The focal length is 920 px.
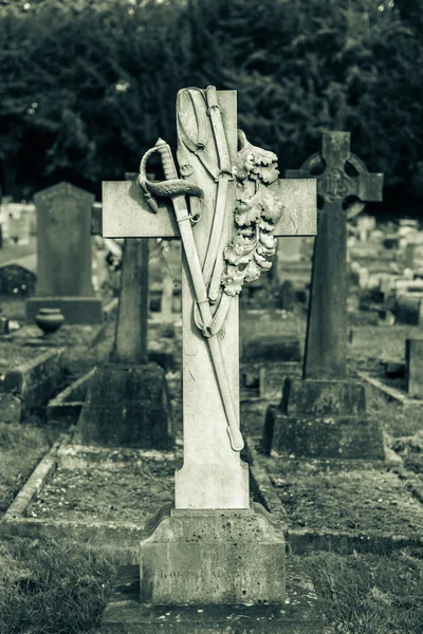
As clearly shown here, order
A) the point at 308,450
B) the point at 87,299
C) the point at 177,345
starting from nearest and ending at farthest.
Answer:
the point at 308,450, the point at 177,345, the point at 87,299

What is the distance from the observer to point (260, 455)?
719 centimetres

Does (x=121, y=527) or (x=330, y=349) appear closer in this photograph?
(x=121, y=527)

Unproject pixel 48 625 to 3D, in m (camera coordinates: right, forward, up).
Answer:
(-0.75, 4.26, -1.42)

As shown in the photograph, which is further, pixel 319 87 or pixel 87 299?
pixel 319 87

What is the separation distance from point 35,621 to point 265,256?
6.58 ft

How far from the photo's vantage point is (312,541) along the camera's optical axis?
5457 millimetres

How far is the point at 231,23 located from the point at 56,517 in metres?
32.3

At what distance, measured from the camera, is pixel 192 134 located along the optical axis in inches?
149

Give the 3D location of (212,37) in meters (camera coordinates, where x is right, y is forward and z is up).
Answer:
(0.02, 35.16, 10.65)

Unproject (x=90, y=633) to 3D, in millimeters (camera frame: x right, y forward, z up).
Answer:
(-465, 3549, -1217)

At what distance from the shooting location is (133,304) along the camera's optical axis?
773 cm

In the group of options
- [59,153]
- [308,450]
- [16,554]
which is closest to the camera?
[16,554]

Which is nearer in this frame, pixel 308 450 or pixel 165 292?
pixel 308 450

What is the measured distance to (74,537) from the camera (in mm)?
5551

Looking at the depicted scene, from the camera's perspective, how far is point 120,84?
36938 millimetres

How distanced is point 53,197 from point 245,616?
11.7m

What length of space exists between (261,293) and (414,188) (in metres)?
20.9

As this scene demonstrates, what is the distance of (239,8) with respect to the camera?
35875 millimetres

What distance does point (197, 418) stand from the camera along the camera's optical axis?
3.81 m

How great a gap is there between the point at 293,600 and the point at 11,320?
36.3 feet

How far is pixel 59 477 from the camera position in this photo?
22.1ft

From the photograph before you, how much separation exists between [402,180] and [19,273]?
21.6 m
